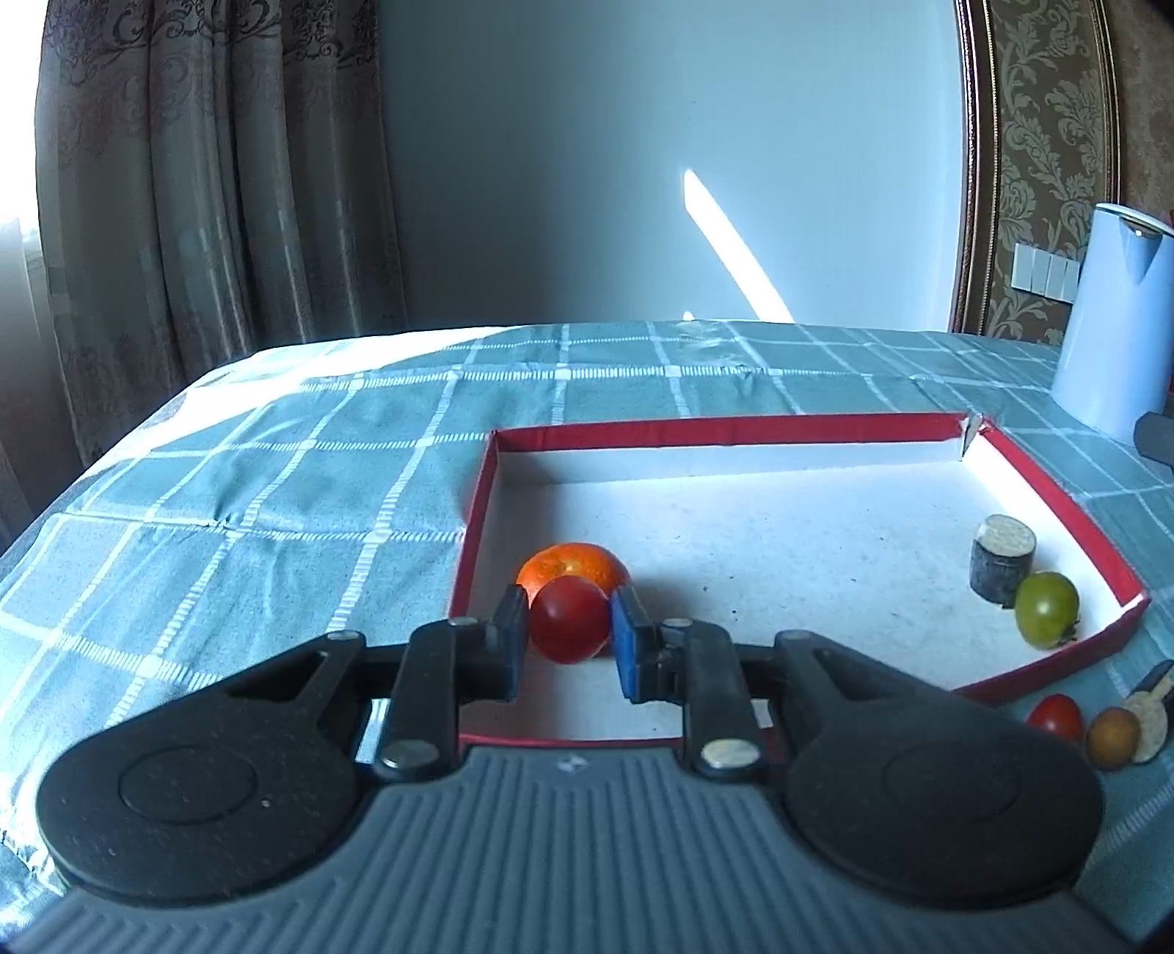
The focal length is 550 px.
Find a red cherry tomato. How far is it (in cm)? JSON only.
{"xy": [569, 610], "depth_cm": 16.4}
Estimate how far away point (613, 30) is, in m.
0.834
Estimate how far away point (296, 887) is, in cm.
3.7
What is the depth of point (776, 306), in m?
1.028
